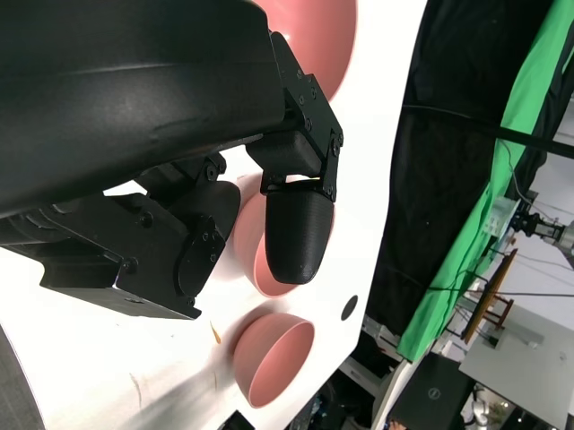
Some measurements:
### What distance separates pixel x=527, y=279 from the camera? Roughly is fine. Write numbers in words.
One hundred seventy-two centimetres.

### Which is nearer to us in this shot, pixel x=357, y=189 or pixel x=508, y=374?
Pixel x=357, y=189.

### Which is further into the scene, pixel x=223, y=306 or pixel x=367, y=337?
Pixel x=367, y=337.

### Pixel x=508, y=374 from pixel x=367, y=337, distance? Roughly is fine. Write numbers in words.
Fifty-six centimetres.

### Find out if pixel x=444, y=384 is farther than 350 centimetres from the camera
Write 1 for yes and 0 for no.
0

### What depth would a depth sensor at the camera report for pixel x=471, y=193? Roughly is fine. Write numbers in words.
Eighty-five centimetres.

